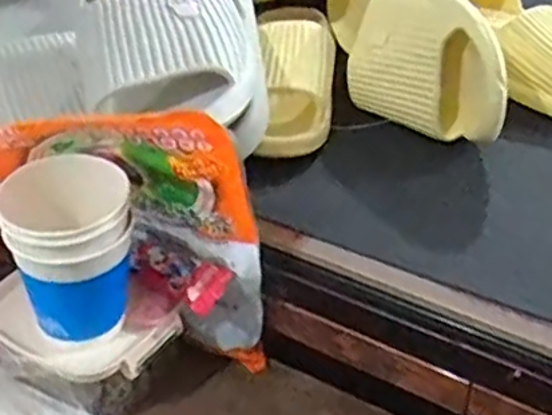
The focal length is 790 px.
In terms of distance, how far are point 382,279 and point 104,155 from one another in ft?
0.603

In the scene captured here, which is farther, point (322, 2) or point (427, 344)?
point (322, 2)

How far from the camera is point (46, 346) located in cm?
49.7

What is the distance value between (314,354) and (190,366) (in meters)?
0.087

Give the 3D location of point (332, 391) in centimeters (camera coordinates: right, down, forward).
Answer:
(3.9, 12.4, 54.6)

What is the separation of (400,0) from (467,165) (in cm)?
13.3

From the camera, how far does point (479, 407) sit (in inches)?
19.14

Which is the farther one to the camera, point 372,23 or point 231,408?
point 372,23

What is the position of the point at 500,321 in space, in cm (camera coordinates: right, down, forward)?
(12.9, 6.5, 45.3)

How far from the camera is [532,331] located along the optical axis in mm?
447

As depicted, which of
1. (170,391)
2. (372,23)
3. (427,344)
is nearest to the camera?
(427,344)

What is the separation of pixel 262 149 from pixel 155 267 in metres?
0.116

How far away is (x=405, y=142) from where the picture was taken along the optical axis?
59.5 cm

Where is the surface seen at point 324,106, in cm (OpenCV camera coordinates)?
(3.7, -7.6, 58.8)

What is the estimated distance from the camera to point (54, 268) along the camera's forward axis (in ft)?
1.436

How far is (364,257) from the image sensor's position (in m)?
0.497

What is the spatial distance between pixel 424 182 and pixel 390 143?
53 mm

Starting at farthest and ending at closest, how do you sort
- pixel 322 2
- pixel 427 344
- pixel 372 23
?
1. pixel 322 2
2. pixel 372 23
3. pixel 427 344

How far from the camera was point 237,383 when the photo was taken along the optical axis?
550mm

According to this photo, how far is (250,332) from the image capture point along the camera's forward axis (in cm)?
55.5

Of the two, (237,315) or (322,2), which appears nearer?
(237,315)

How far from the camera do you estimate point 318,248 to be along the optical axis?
510 millimetres

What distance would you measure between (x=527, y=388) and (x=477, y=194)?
146mm
